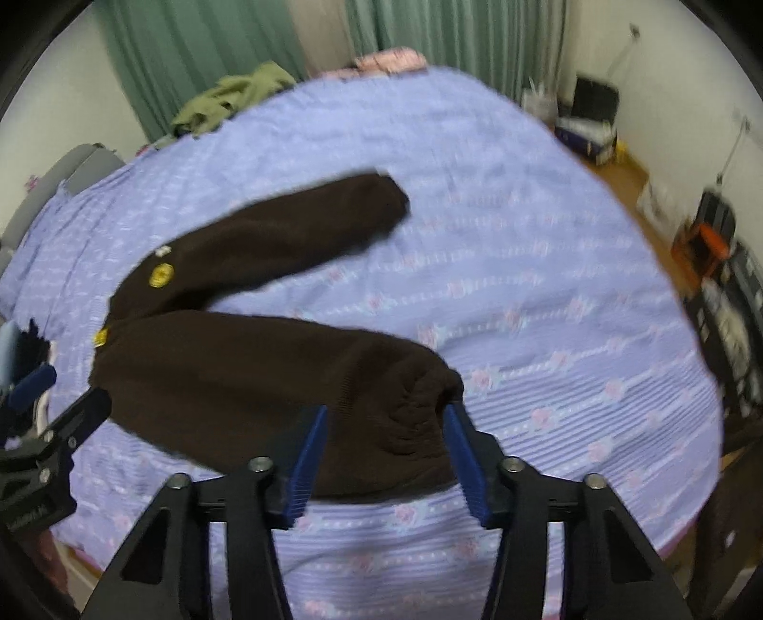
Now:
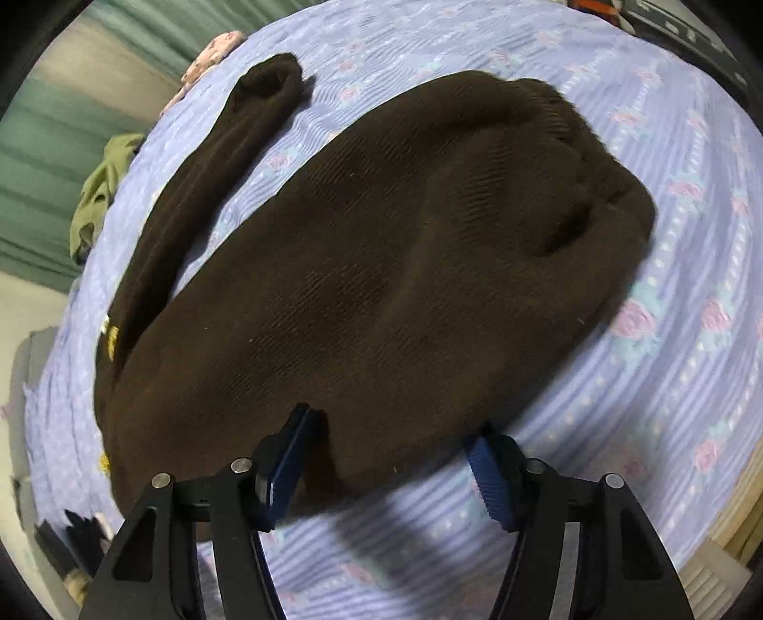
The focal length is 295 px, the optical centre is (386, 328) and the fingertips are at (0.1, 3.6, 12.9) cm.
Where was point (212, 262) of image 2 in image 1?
[254, 323]
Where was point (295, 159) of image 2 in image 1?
[344, 285]
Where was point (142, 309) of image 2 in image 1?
[199, 291]
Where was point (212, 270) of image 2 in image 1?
[250, 329]
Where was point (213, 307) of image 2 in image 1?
[235, 353]
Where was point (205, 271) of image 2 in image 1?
[247, 325]
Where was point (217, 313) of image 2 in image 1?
[235, 358]
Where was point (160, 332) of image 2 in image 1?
[197, 331]
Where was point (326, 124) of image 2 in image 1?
[378, 278]
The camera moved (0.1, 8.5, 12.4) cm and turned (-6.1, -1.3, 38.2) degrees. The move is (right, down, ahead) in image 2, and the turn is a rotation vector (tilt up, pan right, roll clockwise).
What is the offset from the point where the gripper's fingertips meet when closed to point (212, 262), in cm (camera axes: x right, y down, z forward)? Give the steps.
Same point in image 1: (254, 323)
Lens distortion: too large to triangulate
Depth ≈ 14.6 cm
Right of the camera ≈ -10.0 cm
Down from the camera ≈ -3.8 cm
Offset = (right, down, depth) - fingertips = (-10.0, -3.8, 14.6) - (0.1, 3.6, 12.9) = (-10.1, -7.4, 1.7) cm
Would the fingertips close on that exact spot? no
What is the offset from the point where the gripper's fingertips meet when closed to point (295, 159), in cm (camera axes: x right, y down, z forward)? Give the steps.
Same point in image 1: (344, 285)
Lens distortion: too large to triangulate
Depth ≈ 18.2 cm
Right of the camera ≈ -6.6 cm
Down from the camera ≈ -12.4 cm
Offset = (right, down, depth) - fingertips = (-6.6, -12.4, 18.2) - (0.1, 3.6, 12.9) = (-6.7, -16.0, 5.3) cm
Would the fingertips close on that exact spot? no
